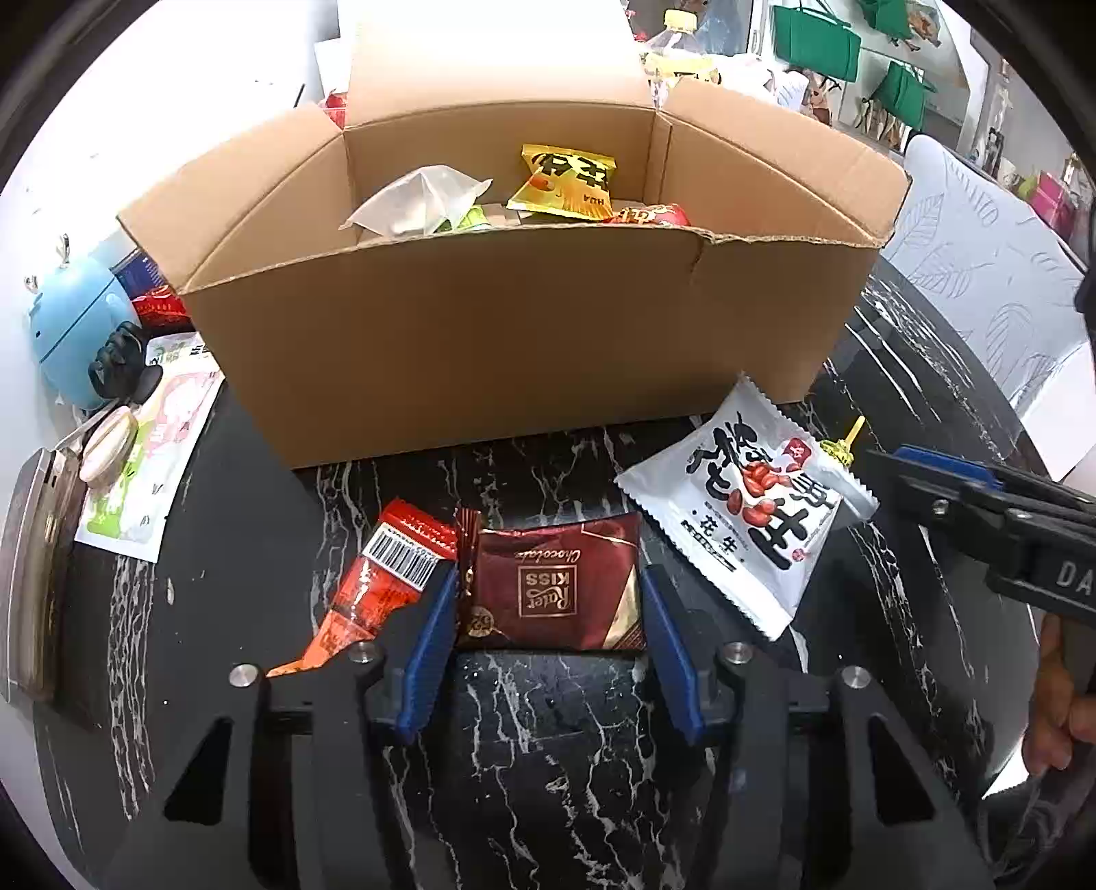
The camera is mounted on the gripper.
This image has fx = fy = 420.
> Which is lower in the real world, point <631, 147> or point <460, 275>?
Of point <631, 147> and point <460, 275>, point <631, 147> is lower.
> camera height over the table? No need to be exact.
The lens's height over the table is 126 millimeters.
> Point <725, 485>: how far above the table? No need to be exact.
Relative to the table, the height of point <725, 485> is 16 millimeters.
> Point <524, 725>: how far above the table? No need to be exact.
Relative to the table, the height of point <524, 725> is 0 millimeters.
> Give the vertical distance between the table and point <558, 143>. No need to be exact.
Relative to the table, the height of point <558, 143> is 55 millimeters.
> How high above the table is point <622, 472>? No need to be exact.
Point <622, 472> is 0 millimeters above the table.
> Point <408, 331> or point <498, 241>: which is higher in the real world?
Of point <408, 331> and point <498, 241>, point <498, 241> is higher.
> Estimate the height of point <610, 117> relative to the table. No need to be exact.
Relative to the table, the height of point <610, 117> is 78 millimeters.
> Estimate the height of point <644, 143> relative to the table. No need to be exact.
Relative to the table, the height of point <644, 143> is 58 millimeters.
